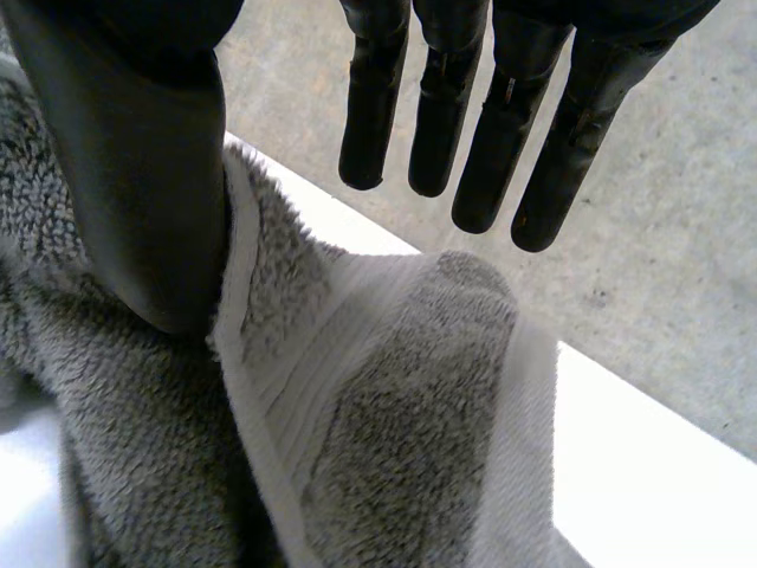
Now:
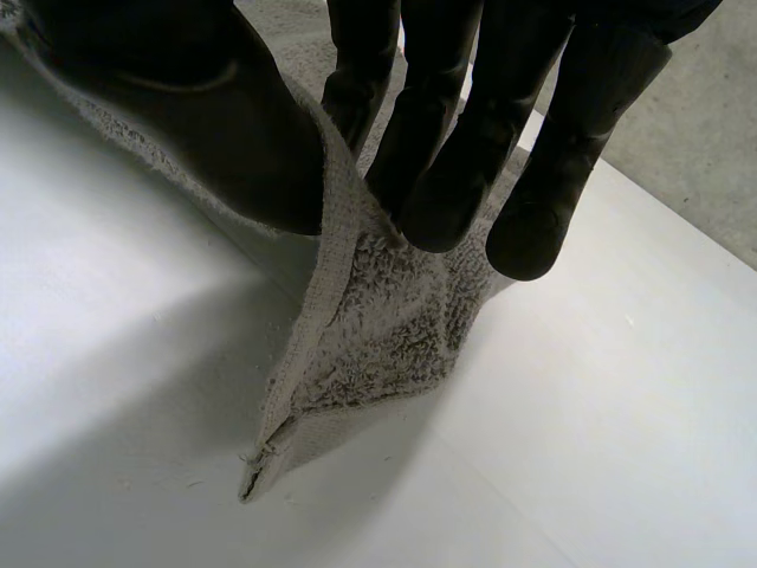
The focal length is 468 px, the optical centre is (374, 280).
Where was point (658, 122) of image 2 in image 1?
[677, 346]
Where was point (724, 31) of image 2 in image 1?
[722, 268]
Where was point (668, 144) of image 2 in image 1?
[693, 368]
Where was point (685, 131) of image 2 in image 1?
[708, 356]
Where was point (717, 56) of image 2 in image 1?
[721, 288]
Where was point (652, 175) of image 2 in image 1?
[683, 399]
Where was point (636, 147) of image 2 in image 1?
[661, 370]
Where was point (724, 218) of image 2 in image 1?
out of view
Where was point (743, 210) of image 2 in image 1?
out of view
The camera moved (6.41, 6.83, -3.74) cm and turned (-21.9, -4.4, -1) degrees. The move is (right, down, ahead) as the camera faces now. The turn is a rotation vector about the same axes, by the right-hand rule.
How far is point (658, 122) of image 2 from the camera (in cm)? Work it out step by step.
Match in image 1: (677, 346)
Lens distortion: small
Without the rotation = (677, 346) rotated by (21.9, 4.4, 1) degrees = (737, 169)
Disparity in x = 737 − 658 = 79 px
Pixels from centre = 737 − 374 = 363 px
Depth = (focal length × move right − pixels from centre × move ahead) ÷ disparity = (468 × 6.41 − 363 × (-3.74)) ÷ 79 = (2999.88 − (-1357.62)) ÷ 79 = 4357.5 ÷ 79 = 55.2 cm
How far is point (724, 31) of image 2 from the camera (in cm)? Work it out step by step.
Match in image 1: (722, 268)
Lens distortion: small
Without the rotation = (722, 268) rotated by (21.9, 4.4, 1) degrees = (819, 78)
Disparity in x = 819 − 724 = 95 px
Pixels from centre = 819 − 374 = 445 px
Depth = (focal length × move right − pixels from centre × move ahead) ÷ disparity = (468 × 6.41 − 445 × (-3.74)) ÷ 95 = (2999.88 − (-1664.3)) ÷ 95 = 4664.18 ÷ 95 = 49.1 cm
